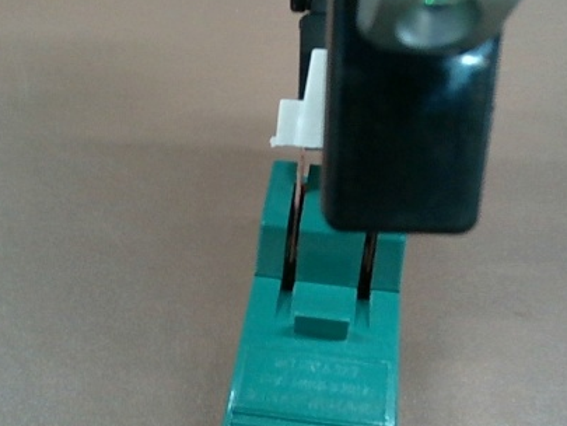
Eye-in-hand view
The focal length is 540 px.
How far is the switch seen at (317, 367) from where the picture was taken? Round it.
Approximately 14 centimetres.

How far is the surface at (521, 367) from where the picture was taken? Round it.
Approximately 17 centimetres.

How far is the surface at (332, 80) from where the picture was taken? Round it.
Approximately 8 centimetres.

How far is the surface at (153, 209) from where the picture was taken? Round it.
Approximately 22 centimetres.

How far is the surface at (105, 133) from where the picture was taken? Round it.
Approximately 25 centimetres.

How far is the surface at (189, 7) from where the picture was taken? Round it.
Approximately 32 centimetres.

